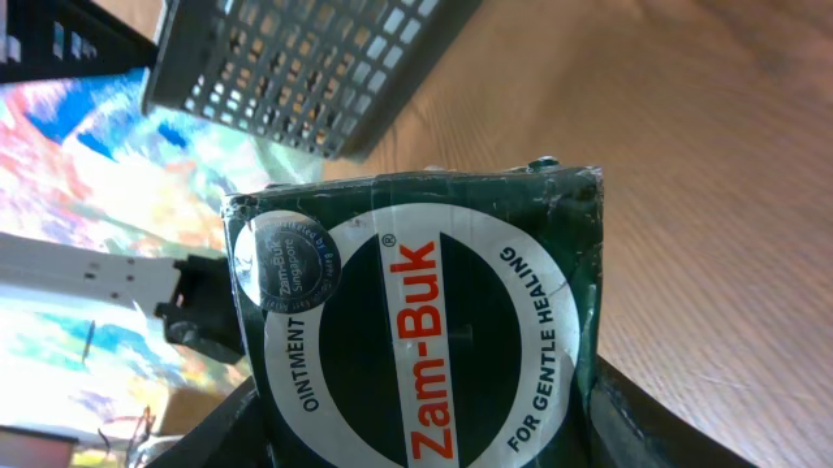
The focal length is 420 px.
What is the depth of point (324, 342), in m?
0.07
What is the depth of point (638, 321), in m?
0.20
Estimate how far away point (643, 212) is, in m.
0.21
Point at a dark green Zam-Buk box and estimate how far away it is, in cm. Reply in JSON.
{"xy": [418, 277], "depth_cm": 6.9}
